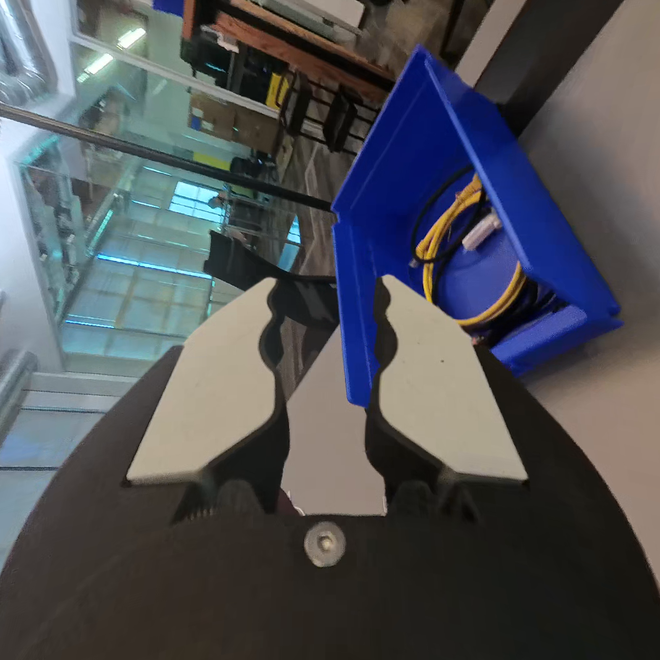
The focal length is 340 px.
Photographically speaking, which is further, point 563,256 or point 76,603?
point 563,256

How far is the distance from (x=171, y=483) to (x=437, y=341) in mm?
70

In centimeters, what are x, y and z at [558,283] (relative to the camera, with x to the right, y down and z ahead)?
(12.0, -2.5, 17.7)

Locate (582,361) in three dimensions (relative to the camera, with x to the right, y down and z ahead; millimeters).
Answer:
(176, 20, 238)

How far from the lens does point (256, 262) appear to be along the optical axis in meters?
1.226

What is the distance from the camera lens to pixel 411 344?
0.305ft

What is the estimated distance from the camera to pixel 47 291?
3.424 metres

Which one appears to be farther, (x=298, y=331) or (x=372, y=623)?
(x=298, y=331)

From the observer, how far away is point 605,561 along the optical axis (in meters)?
0.053

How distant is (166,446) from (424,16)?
279.8cm

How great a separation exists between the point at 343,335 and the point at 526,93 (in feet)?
0.962

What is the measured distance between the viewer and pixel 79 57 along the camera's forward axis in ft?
10.048

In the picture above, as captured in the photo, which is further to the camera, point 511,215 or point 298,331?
point 298,331

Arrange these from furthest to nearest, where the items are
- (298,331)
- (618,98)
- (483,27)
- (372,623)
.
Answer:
(298,331)
(483,27)
(618,98)
(372,623)

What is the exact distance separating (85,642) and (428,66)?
0.377 m

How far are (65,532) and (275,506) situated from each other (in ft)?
0.373

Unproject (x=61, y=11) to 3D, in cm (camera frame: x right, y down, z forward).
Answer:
(-224.2, -266.5, 263.3)

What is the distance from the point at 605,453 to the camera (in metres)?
0.220

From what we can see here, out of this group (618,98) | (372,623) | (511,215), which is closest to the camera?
(372,623)

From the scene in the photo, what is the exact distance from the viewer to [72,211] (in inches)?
172.75

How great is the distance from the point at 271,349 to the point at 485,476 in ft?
0.194

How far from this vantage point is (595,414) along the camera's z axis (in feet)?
0.747

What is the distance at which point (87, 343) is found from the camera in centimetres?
489.1
